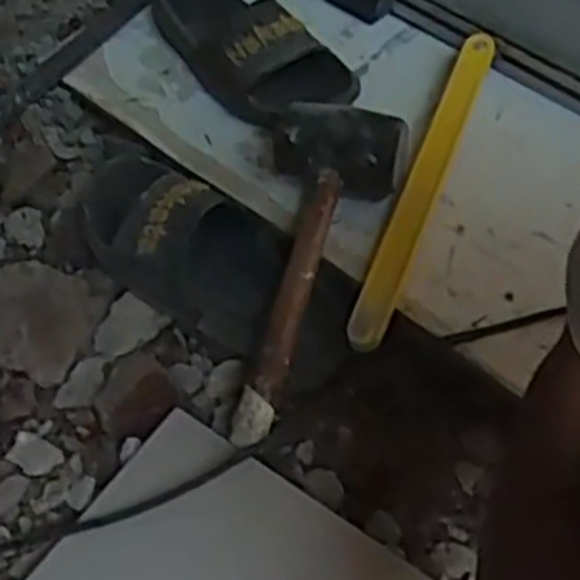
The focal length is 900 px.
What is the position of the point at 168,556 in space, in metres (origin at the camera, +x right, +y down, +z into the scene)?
(-0.087, 0.189, 0.653)

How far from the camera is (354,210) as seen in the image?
77.0 centimetres

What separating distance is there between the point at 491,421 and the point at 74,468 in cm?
32.4

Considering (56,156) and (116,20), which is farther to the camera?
(116,20)

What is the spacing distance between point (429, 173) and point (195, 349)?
248 millimetres

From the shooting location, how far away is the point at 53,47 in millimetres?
948

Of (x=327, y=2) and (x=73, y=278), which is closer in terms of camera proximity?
(x=73, y=278)

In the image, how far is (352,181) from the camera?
0.750 metres

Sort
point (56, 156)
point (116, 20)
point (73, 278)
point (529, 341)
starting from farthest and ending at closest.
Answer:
point (116, 20) > point (56, 156) > point (73, 278) > point (529, 341)

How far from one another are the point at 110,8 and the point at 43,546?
615mm

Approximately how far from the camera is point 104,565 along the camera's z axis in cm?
64.1

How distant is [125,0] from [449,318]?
0.557 metres

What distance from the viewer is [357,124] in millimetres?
740

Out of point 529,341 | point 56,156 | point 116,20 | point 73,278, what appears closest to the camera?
point 529,341

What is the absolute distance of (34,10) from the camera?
0.918 meters

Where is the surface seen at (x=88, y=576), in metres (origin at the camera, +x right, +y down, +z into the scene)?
(-0.141, 0.200, 0.638)

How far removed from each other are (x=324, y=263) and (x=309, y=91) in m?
0.193

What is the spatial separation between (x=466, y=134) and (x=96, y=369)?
15.06 inches

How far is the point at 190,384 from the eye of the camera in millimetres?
729

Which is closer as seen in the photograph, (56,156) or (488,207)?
(488,207)

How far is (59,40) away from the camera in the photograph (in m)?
0.952

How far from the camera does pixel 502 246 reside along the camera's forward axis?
757 mm

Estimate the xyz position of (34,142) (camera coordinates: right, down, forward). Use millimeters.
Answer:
(-265, -152, 906)
